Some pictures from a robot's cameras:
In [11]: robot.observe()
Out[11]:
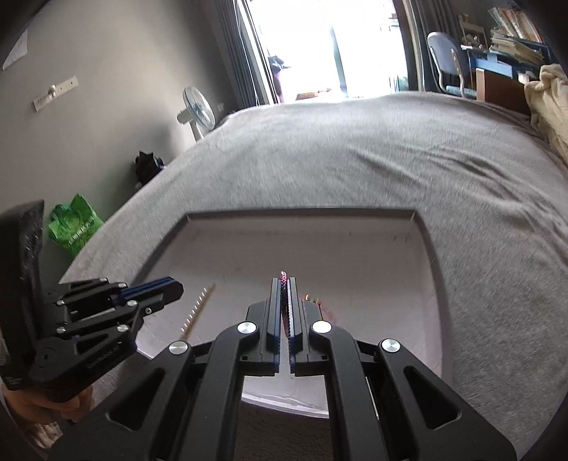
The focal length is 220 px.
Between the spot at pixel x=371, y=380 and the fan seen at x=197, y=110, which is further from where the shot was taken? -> the fan seen at x=197, y=110
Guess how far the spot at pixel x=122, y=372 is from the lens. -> approximately 0.152 metres
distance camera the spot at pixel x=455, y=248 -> approximately 0.181 metres
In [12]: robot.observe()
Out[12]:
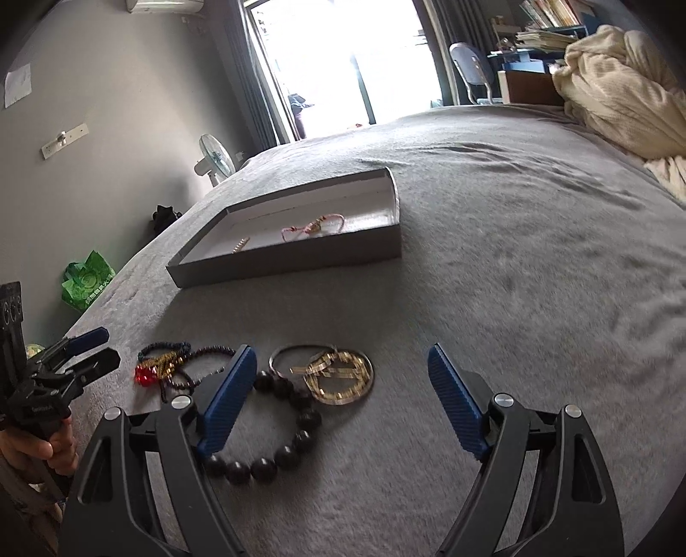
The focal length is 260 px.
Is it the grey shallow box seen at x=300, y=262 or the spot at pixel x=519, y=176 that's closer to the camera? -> the grey shallow box seen at x=300, y=262
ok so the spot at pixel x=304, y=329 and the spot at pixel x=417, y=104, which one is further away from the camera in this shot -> the spot at pixel x=417, y=104
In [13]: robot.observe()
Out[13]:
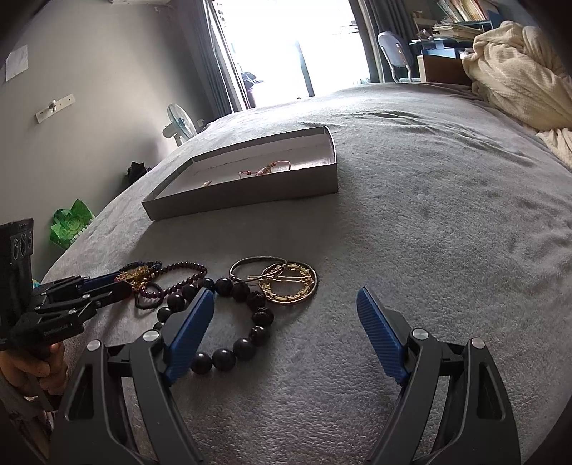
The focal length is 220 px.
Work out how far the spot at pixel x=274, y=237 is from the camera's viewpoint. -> approximately 0.212 metres
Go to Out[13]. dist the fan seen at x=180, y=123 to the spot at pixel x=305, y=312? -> approximately 2.003 metres
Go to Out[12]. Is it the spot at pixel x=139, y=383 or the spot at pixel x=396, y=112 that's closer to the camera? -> the spot at pixel x=139, y=383
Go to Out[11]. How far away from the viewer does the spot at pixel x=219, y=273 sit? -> approximately 0.239 metres
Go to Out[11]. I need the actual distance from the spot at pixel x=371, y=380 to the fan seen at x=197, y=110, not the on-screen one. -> approximately 1.847 metres
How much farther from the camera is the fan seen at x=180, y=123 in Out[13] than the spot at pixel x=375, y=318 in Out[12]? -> 1.407 metres
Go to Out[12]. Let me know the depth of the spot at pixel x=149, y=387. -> approximately 0.172 metres
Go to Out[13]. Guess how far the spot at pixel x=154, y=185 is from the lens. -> approximately 0.490 metres
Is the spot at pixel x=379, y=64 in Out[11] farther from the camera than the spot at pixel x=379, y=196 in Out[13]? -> yes
